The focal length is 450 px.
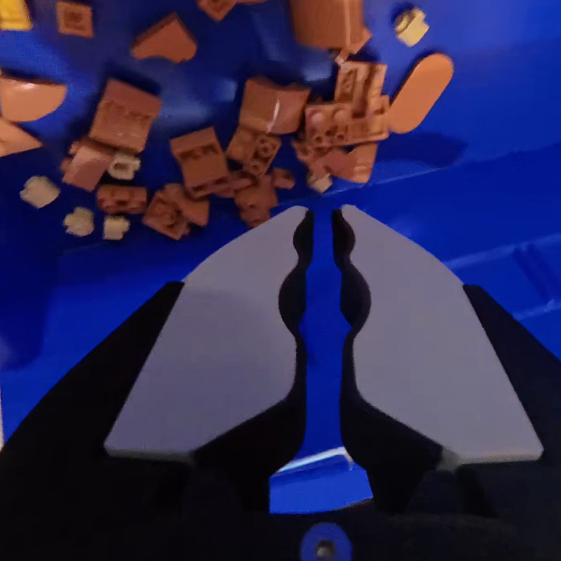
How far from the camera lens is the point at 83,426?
0.235 ft

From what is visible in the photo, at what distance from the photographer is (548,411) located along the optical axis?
2.66 inches

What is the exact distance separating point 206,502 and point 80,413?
0.084ft

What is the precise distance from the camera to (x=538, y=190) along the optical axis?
0.176 metres

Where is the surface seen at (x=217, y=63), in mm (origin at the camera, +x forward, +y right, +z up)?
(140, -19, 70)

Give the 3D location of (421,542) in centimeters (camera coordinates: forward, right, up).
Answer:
(5.2, 1.6, -2.9)

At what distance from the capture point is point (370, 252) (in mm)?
103

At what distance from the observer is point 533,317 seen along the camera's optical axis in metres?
0.149

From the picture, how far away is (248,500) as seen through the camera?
0.443 feet

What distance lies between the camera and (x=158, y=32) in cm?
12.3

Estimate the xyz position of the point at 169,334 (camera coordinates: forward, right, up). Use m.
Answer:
(0.086, -0.019, -0.009)

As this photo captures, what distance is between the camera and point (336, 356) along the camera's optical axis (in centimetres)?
15.2

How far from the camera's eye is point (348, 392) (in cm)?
7.4
